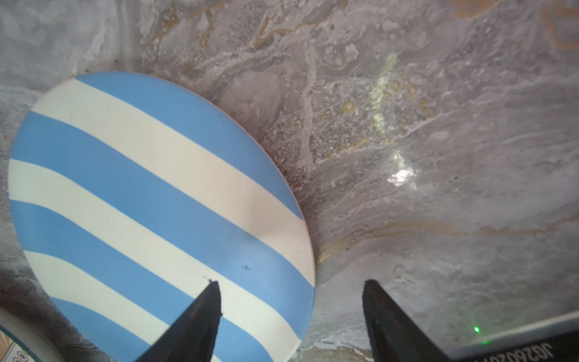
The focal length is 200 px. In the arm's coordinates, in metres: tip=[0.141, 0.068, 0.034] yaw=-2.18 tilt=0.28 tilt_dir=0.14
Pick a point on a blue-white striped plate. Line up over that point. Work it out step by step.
Blue-white striped plate: at (153, 204)
Where the gripper would land: (294, 268)
Gap right in the image ≈ -0.086 m
Gap up in the image ≈ 0.027 m
Image right, in the arm's axes = (cos(yaw), sin(yaw)) = (cos(-2.18), sin(-2.18)) = (-0.572, -0.820)
Image up, in the arm's axes = (-sin(yaw), cos(yaw)) = (0.820, -0.572)
Move = gap right * image right + gap up * image up = -0.086 * (-0.572, -0.820) + 0.027 * (0.820, -0.572) = (0.071, 0.055) m
New position = tip + move = (0.141, 0.068) + (0.071, 0.055) = (0.212, 0.123) m
Length of the move = sqrt(0.071^2 + 0.055^2) = 0.090 m
Lined up already (within 0.02 m)? 0.090 >= 0.02, so no
